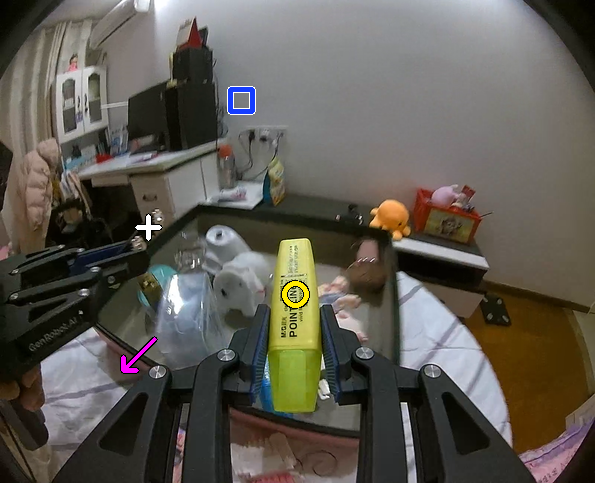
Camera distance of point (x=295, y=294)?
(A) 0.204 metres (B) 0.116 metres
B
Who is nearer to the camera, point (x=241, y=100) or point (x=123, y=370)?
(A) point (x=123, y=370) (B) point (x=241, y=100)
A
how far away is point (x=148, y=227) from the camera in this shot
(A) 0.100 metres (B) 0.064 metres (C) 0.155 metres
C
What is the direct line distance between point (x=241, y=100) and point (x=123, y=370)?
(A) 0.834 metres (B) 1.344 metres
B
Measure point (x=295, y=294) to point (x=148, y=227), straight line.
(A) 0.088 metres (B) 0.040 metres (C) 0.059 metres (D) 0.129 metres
D
